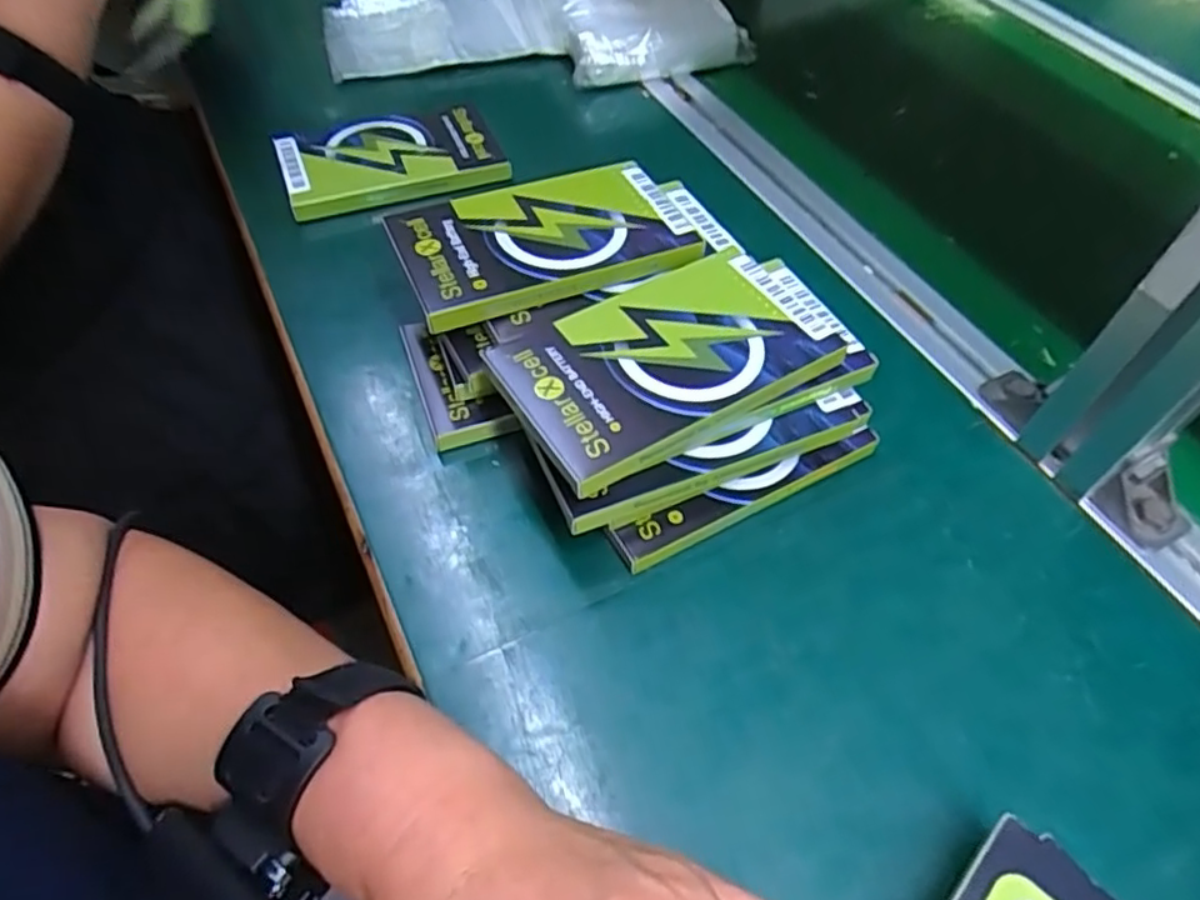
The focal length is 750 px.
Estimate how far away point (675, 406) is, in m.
0.312
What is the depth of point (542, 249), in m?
0.352
